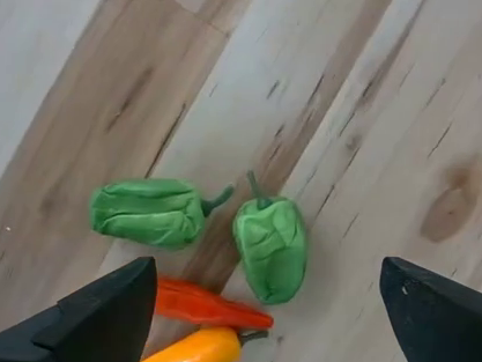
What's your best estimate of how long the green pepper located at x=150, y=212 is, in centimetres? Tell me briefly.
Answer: The object referred to as the green pepper located at x=150, y=212 is roughly 3.7 cm long.
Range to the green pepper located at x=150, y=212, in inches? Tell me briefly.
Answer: The green pepper located at x=150, y=212 is at a depth of 4.7 in.
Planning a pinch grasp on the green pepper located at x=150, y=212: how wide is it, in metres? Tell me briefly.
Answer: The real width of the green pepper located at x=150, y=212 is roughly 0.021 m.
